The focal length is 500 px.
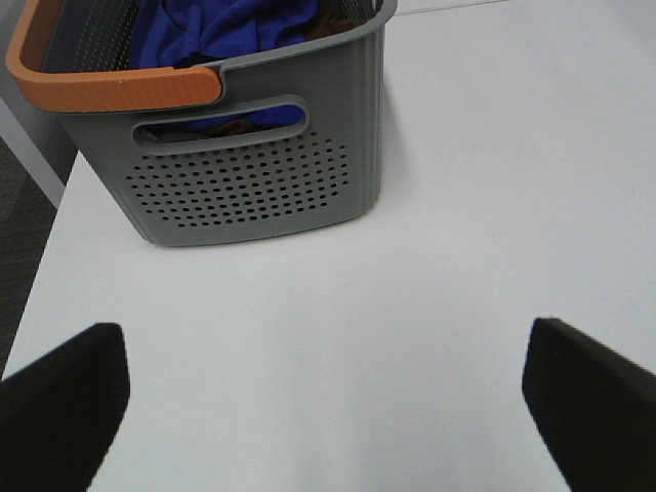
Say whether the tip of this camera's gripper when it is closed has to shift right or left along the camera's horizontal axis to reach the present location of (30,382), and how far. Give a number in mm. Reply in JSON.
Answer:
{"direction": "left", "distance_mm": 51}

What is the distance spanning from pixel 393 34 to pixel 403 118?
169 mm

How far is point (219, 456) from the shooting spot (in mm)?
347

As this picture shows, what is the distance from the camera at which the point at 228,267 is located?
1.469 ft

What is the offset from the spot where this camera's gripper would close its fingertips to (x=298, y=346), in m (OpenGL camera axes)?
(-0.021, -0.064, -0.273)

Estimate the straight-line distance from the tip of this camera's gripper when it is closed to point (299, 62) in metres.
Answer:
0.24

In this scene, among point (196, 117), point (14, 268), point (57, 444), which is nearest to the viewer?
point (57, 444)

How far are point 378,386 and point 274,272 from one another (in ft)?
0.44

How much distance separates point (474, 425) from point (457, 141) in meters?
0.29

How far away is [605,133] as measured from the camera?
1.673 feet

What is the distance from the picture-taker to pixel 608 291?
400mm

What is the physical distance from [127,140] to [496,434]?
0.32 meters

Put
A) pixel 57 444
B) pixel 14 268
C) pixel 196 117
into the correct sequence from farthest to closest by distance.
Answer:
pixel 14 268 → pixel 196 117 → pixel 57 444

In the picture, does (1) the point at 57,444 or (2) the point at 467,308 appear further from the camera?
(2) the point at 467,308

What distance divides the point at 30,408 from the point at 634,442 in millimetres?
99

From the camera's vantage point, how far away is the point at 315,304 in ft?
1.36

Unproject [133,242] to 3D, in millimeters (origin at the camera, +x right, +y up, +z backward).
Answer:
(-180, -18, -477)

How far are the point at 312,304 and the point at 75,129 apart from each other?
217 mm

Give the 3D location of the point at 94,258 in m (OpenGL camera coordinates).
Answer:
(-0.213, -0.032, -0.469)

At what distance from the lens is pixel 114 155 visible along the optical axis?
1.197ft

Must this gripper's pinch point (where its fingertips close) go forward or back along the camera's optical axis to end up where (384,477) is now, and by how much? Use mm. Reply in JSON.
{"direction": "forward", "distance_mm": 209}

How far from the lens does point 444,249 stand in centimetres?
43.8

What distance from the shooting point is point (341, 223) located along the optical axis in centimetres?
46.6

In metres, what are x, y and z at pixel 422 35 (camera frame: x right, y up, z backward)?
(0.124, 0.241, -0.652)

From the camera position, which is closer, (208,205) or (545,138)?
(208,205)

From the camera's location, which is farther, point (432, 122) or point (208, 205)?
point (432, 122)

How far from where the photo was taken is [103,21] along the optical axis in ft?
1.60
